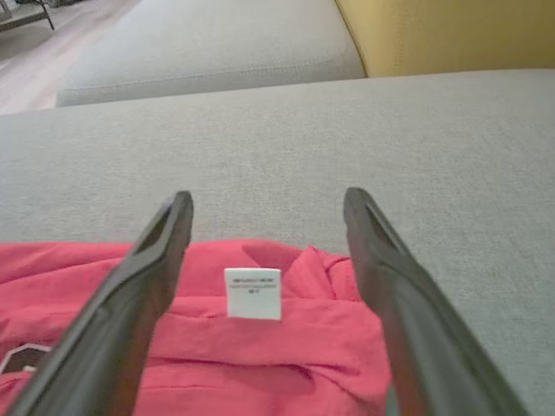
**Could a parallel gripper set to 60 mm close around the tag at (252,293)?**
Yes.

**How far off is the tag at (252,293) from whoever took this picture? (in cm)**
Estimated at 18.4 cm.

